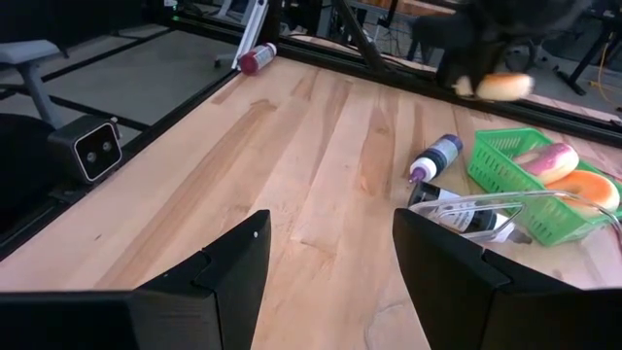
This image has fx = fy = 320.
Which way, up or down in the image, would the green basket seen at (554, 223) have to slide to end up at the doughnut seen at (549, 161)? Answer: up
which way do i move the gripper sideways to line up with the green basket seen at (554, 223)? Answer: right
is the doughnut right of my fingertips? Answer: Yes.
